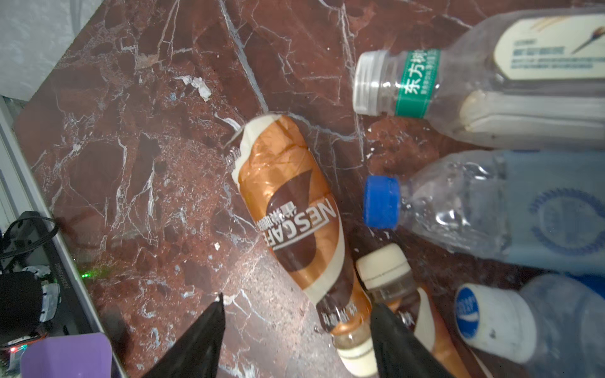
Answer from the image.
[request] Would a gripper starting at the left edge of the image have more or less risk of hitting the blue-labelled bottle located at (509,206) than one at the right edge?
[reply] less
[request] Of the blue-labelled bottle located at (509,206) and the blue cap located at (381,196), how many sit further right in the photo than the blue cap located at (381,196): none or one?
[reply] one
